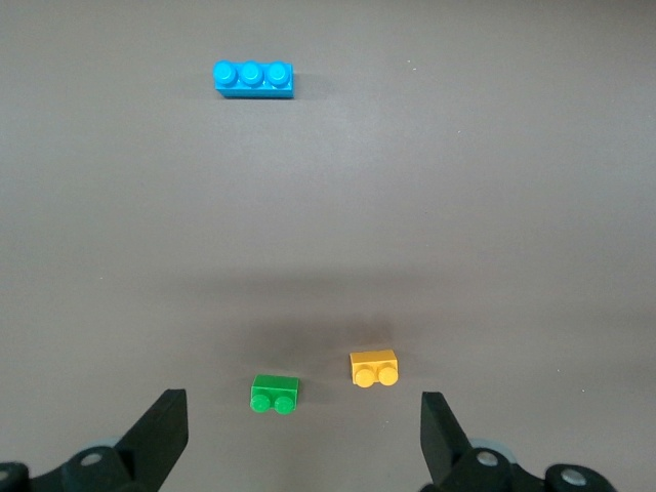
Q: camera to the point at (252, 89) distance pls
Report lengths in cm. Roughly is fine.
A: approx. 49 centimeters
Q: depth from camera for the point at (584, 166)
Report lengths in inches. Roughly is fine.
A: approx. 21 inches
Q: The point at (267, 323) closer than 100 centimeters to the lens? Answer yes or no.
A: yes
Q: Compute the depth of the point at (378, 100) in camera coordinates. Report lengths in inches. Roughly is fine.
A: approx. 21 inches
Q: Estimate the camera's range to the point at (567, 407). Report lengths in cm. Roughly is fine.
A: approx. 60 centimeters
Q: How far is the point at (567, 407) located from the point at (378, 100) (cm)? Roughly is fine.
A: approx. 53 centimeters
